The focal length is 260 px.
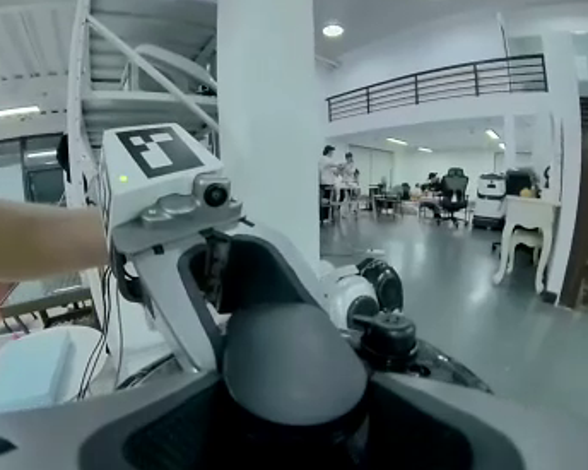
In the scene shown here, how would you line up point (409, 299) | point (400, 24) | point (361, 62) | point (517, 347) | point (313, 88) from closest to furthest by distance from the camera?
point (313, 88), point (517, 347), point (409, 299), point (400, 24), point (361, 62)

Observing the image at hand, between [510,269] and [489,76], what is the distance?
486.9 centimetres

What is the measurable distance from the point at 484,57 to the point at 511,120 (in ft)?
5.29

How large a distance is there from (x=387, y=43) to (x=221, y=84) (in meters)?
7.32

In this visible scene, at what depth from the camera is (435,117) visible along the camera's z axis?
17.669 feet

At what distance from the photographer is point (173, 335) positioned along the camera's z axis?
0.382 feet

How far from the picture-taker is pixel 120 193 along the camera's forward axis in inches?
5.44

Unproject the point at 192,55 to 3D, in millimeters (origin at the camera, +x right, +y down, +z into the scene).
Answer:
(-554, -986, 1203)

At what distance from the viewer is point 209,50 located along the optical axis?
1.13 m

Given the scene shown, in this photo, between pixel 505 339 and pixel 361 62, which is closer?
pixel 505 339

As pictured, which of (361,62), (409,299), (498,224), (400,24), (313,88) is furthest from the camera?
(361,62)

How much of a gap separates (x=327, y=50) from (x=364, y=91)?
5.565 ft

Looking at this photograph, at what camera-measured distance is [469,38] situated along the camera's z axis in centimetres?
438.1

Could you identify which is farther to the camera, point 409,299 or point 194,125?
point 409,299

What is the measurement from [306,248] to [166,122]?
835mm

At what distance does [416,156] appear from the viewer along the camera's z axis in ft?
22.19

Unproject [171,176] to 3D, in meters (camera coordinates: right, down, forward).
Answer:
(-0.083, -0.040, 0.164)

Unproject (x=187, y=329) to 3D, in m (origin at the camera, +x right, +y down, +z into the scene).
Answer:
(-0.054, 0.047, 0.119)

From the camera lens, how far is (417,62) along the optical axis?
536.2cm

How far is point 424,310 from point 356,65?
7.33 metres

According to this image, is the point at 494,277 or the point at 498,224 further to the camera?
the point at 498,224

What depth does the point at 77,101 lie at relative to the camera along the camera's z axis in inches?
22.04

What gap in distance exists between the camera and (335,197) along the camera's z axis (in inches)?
201.41
